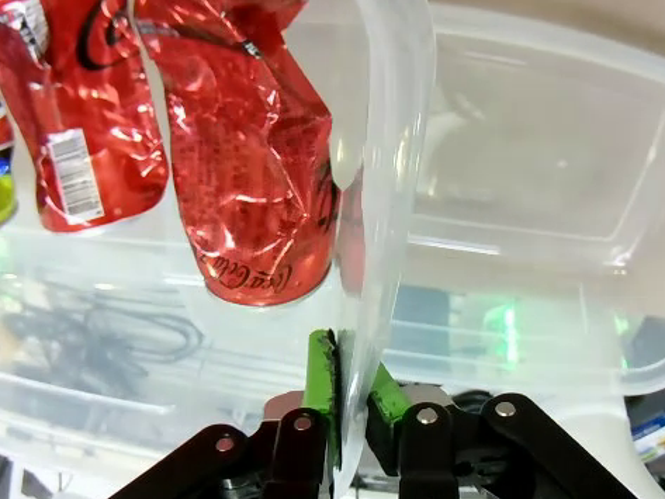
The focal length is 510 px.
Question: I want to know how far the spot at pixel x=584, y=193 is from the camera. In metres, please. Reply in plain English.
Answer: From the lens, the spot at pixel x=584, y=193 is about 0.313 metres away.

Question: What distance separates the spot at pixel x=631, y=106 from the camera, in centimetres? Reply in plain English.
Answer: In camera coordinates, the spot at pixel x=631, y=106 has a depth of 26.7 centimetres.

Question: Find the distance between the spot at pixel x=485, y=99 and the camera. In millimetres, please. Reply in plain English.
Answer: The estimated depth of the spot at pixel x=485, y=99 from the camera is 282 millimetres.

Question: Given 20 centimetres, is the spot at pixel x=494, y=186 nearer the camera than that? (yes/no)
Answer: No.

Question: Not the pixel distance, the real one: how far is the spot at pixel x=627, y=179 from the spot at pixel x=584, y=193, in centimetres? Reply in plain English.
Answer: Measured in 3D, the distance from the spot at pixel x=627, y=179 to the spot at pixel x=584, y=193 is 3.3 centimetres.

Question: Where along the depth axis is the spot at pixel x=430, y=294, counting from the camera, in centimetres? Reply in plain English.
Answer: The camera is separated from the spot at pixel x=430, y=294 by 38.8 centimetres.

